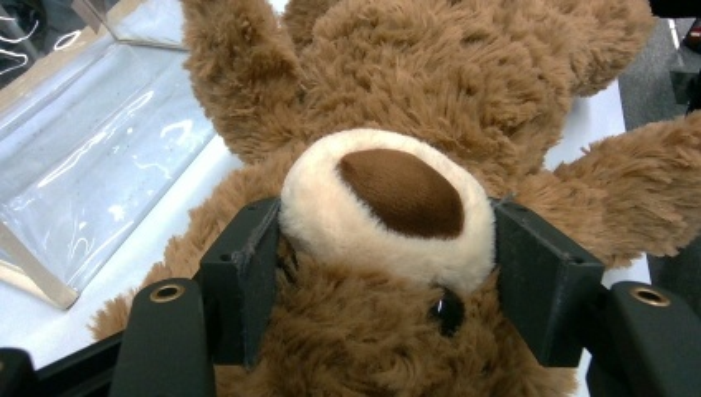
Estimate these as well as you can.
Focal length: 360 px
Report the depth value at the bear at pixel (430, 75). 16.2 cm
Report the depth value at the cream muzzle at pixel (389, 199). 9.6 cm
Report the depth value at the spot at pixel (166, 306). 6.1 cm
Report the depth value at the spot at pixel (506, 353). 8.8 cm
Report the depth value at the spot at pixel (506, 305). 8.9 cm
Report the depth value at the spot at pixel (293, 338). 8.8 cm
